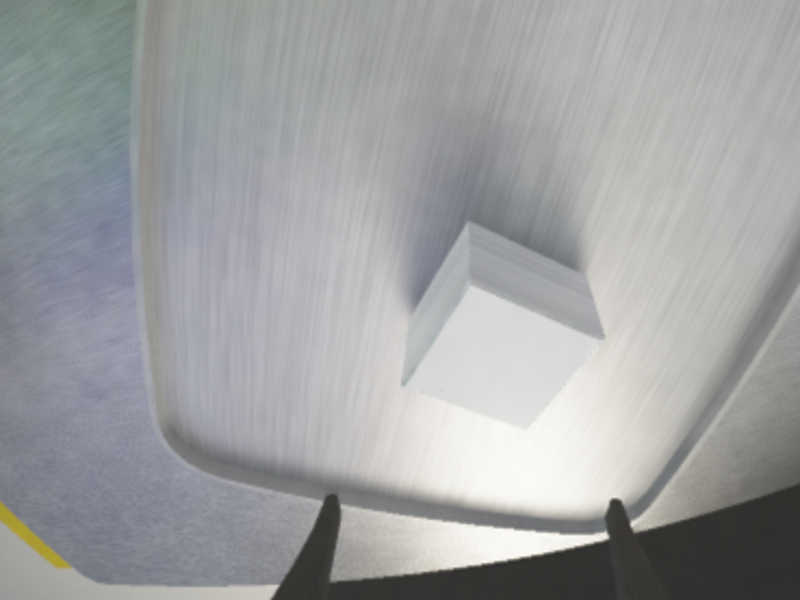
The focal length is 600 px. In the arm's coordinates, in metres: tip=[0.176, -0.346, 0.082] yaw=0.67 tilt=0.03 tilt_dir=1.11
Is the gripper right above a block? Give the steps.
Block: pixel (499, 330)
Spot straight below the gripper: (470, 332)
Offset right in the picture ≈ 0.009 m
Offset up in the picture ≈ 0.000 m
Picture right, in the arm's axes = (cos(yaw), sin(yaw)) = (cos(0.67), sin(0.67)) = (0.784, 0.621)
Picture up, in the arm's axes = (-sin(yaw), cos(yaw)) = (-0.621, 0.784)
Move = offset right × picture right + offset up × picture up = 0.009 × (0.784, 0.621) + 0.000 × (-0.621, 0.784) = (0.007, 0.006) m
Target = tip + move = (0.176, -0.346) + (0.007, 0.006) = (0.183, -0.340) m
Length of the move = √(0.007² + 0.006²) = 0.009 m
Lined up (within 0.02 m)? 0.009 < 0.02, so yes
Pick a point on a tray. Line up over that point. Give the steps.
Tray: pixel (499, 109)
Spot straight below the gripper: (470, 332)
Offset right in the picture ≈ 0.009 m
Offset up in the picture ≈ 0.057 m
Picture right, in the arm's axes = (cos(yaw), sin(yaw)) = (cos(0.67), sin(0.67)) = (0.784, 0.621)
Picture up, in the arm's axes = (-sin(yaw), cos(yaw)) = (-0.621, 0.784)
Move = offset right × picture right + offset up × picture up = 0.009 × (0.784, 0.621) + 0.057 × (-0.621, 0.784) = (-0.028, 0.050) m
Target = tip + move = (0.176, -0.346) + (-0.028, 0.050) = (0.148, -0.296) m
Length of the move = √((-0.028)² + 0.050²) = 0.057 m
Lined up already (within 0.02 m)? 0.057 ≥ 0.02, so no
